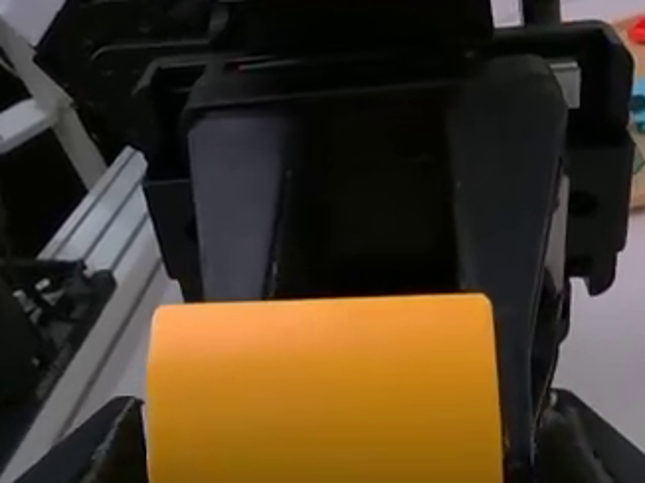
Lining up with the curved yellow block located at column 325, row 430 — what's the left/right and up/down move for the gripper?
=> left 2 millimetres and up 14 millimetres
